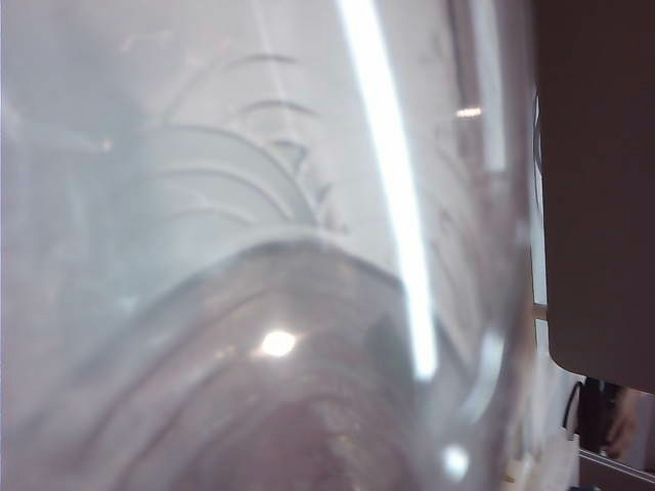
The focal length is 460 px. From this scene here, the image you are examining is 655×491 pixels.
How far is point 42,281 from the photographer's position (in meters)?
0.176

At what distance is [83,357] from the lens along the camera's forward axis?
0.191 metres

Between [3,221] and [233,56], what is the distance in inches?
4.96

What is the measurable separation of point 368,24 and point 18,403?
280 millimetres

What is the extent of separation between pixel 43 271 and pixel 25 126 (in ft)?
0.177

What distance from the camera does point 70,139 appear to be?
183mm

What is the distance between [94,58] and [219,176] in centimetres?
7.2

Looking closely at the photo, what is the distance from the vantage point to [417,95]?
1.216 feet

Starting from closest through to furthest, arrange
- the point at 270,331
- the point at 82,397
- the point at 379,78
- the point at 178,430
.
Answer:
the point at 82,397, the point at 178,430, the point at 270,331, the point at 379,78

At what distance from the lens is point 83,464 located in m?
0.196

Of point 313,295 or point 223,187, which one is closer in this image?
point 223,187

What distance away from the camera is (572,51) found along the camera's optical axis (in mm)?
472

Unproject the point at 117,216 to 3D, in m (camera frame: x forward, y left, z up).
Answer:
(0.196, 0.091, 0.012)

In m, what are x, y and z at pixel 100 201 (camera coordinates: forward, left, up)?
(0.190, 0.095, 0.018)

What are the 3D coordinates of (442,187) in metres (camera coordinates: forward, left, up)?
(0.417, -0.098, 0.051)

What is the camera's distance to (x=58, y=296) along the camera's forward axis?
18.1cm

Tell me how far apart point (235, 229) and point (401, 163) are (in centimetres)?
16.7

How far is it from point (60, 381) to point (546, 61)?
0.515m

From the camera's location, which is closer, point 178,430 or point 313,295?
point 178,430

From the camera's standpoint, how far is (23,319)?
17.2 cm

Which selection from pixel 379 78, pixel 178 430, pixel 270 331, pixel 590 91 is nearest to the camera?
pixel 178 430

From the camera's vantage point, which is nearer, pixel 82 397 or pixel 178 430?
pixel 82 397

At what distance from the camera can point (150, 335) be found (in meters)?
0.212
